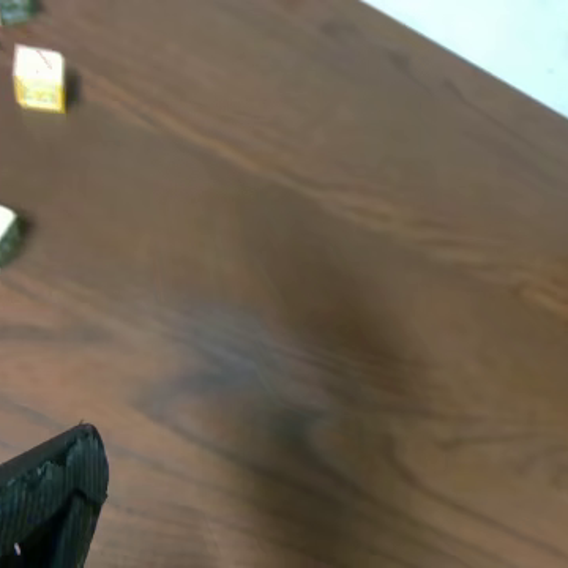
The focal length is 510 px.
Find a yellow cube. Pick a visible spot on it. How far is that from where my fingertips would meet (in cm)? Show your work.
Where the fingertips would meet: at (349, 469), depth ≈ 9.5 cm
Yellow cube: at (37, 62), depth ≈ 37.4 cm
Forward = object depth - fingertip depth = 37.4 - 9.5 = 27.9 cm
Right of the fingertips ≈ -23.1 cm
Down from the fingertips ≈ -19.7 cm
Straight-line distance = √(forward² + right² + down²) = √(27.9² + (-23.1)² + (-19.7)²) = 41.2 cm
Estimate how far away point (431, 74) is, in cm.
63.8
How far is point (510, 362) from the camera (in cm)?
47.2
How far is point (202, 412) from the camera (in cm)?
34.0
